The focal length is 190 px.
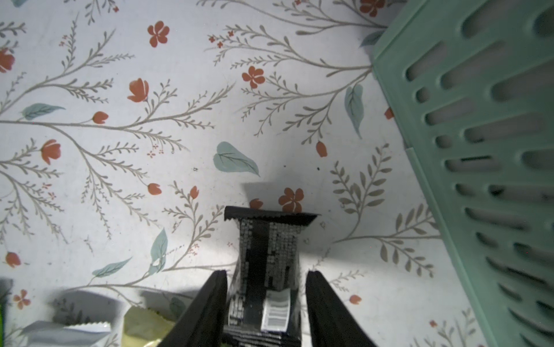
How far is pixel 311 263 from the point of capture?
0.122 metres

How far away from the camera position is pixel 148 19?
5.37 inches

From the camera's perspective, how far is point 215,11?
0.438 ft

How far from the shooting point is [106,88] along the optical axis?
136mm

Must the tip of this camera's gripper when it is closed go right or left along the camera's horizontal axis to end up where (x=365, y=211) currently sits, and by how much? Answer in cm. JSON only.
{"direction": "right", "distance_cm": 6.0}

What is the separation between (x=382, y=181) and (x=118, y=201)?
174mm

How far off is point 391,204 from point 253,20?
14.4 cm

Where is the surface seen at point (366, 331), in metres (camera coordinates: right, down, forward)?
(0.060, 0.092, 0.118)

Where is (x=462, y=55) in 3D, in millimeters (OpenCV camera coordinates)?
(76, -41, 75)

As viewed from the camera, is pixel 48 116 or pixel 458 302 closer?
pixel 458 302

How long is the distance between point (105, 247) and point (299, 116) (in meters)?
0.153

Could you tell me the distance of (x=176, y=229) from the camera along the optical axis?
0.128 m

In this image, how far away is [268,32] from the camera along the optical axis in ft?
0.428

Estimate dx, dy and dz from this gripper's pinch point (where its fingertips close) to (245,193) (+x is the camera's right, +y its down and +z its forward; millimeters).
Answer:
(-16, -36, 32)

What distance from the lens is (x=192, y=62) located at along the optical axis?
133 mm

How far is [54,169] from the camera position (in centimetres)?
13.6

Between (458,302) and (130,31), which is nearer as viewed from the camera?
(458,302)

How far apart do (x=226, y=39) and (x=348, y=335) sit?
6.19 inches

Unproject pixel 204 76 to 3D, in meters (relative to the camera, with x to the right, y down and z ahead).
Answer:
(-0.044, -0.059, 0.132)

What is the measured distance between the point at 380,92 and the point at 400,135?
29 millimetres

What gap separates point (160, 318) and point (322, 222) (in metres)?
0.112

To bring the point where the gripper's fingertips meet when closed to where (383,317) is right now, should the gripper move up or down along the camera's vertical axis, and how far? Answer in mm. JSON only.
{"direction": "down", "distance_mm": 33}

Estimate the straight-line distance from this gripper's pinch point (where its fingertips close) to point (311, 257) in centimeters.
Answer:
3.8

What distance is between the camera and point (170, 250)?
5.04 inches
